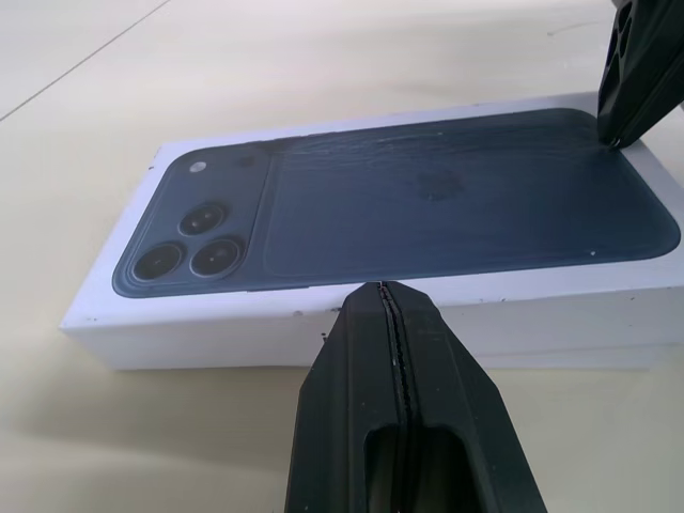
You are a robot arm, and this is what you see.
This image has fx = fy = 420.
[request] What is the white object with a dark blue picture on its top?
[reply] A phone box
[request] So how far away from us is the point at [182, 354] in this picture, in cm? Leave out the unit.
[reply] 11.8
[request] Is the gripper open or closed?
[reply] Open
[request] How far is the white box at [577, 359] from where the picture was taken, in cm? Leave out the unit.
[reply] 11.2
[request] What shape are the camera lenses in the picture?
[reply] Round
